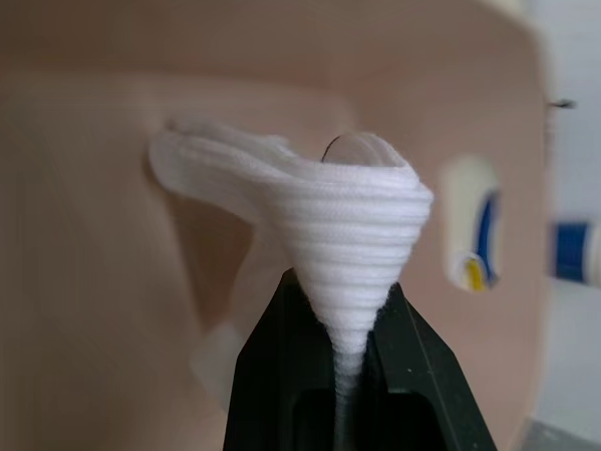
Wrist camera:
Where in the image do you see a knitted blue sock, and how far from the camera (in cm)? No knitted blue sock visible
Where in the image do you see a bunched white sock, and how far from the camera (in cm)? <348, 225>, 6 cm
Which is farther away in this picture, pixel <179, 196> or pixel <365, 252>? pixel <179, 196>
